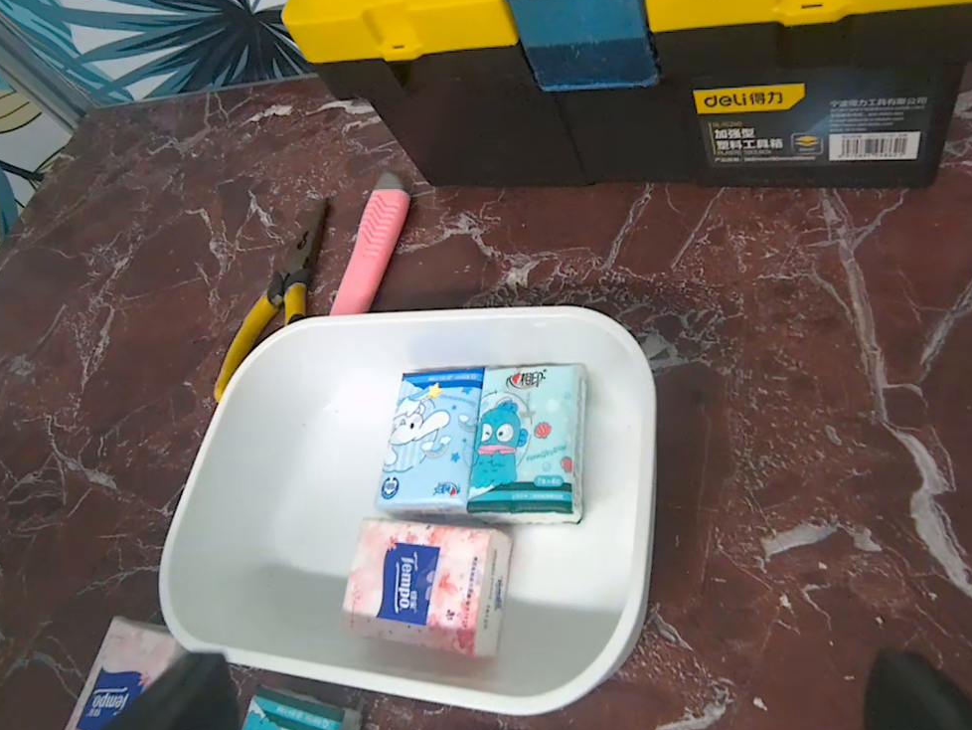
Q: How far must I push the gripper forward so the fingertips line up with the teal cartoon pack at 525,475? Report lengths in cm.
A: 19.7
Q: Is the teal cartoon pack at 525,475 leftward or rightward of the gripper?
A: left
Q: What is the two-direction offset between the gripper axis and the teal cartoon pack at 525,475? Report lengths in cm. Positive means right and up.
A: -1.2, -13.0
